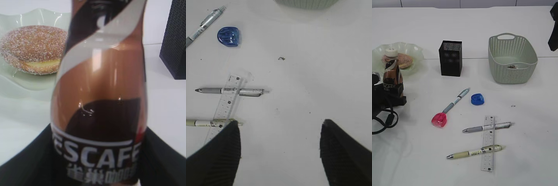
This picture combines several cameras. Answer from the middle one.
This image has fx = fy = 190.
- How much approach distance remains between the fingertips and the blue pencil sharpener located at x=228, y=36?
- 28.4 centimetres from the fingertips.
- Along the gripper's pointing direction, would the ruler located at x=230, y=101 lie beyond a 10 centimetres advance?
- Yes
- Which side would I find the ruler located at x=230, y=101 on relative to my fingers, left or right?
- Should be left.
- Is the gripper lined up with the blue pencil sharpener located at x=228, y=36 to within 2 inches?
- No
